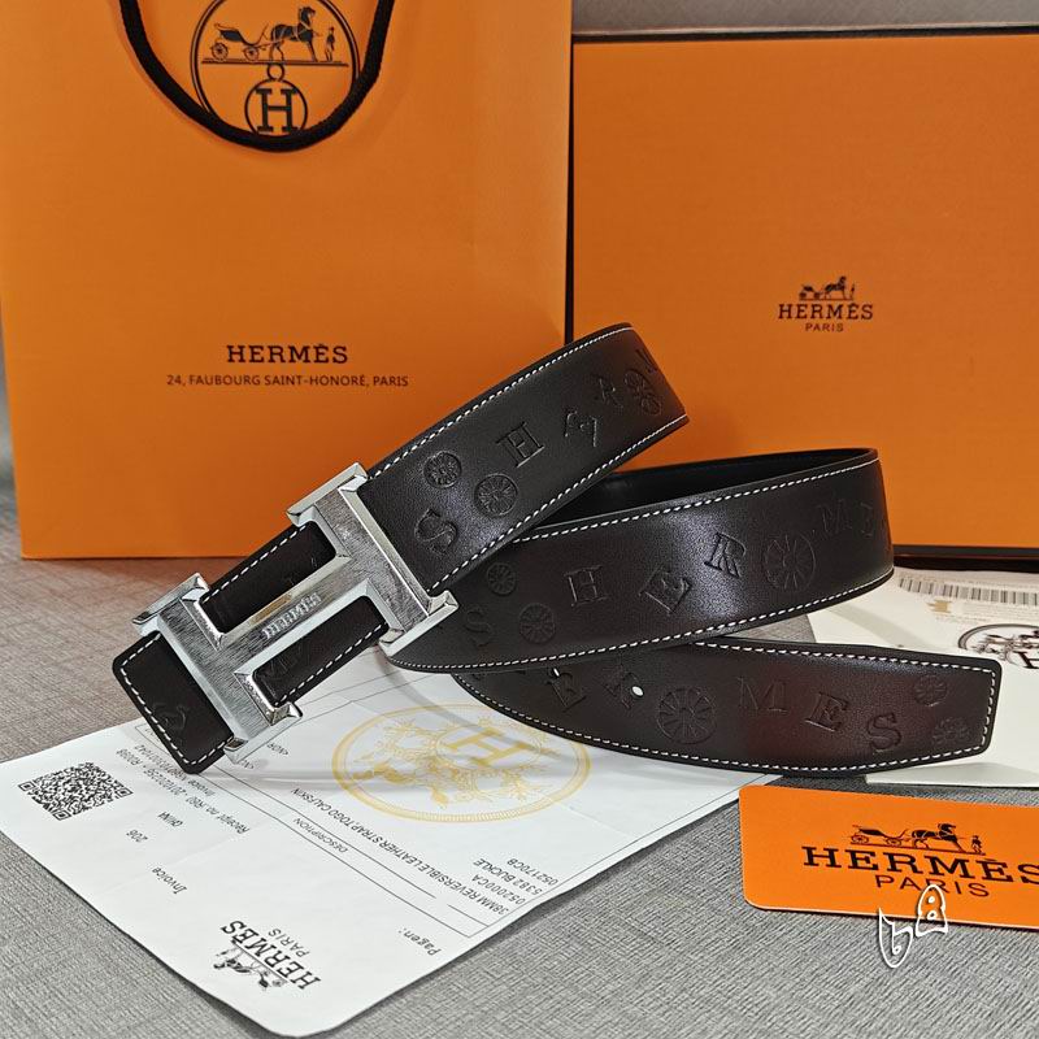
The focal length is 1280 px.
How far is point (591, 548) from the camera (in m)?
0.339
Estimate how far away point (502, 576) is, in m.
0.339
